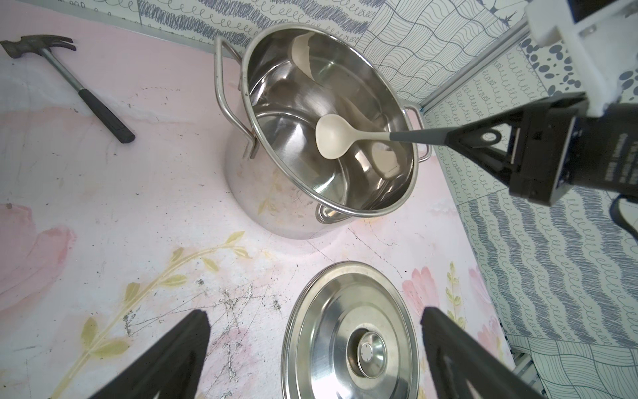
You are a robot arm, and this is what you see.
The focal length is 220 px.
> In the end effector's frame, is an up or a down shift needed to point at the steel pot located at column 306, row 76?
Move the gripper up.
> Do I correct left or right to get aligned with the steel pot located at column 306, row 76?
Left, judging by the image.
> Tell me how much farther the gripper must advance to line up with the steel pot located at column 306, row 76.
36.7 cm or so.
